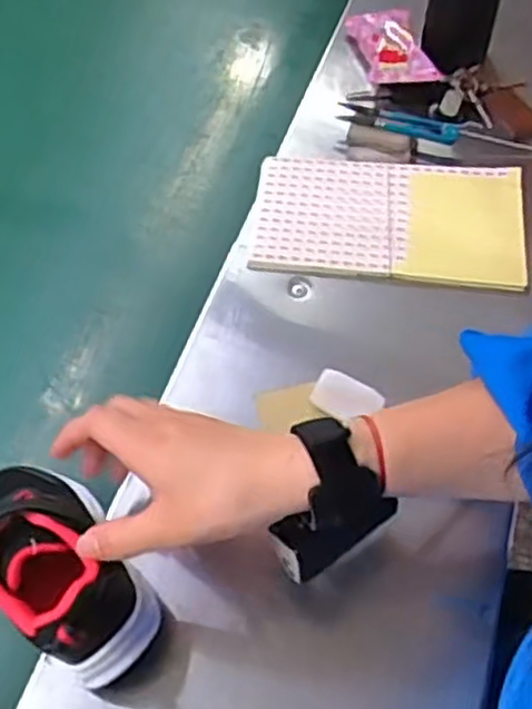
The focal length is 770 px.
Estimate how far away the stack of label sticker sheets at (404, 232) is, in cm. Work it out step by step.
Opposite edges: (250, 218), (525, 229)
Real size ≈ 22.1 cm
Size in the image = √((525 - 250)² + (229 - 218)²) = 275 px
Depth = focal length · real size / size in the image = 770 · 22.1 / 275 = 61.9 cm
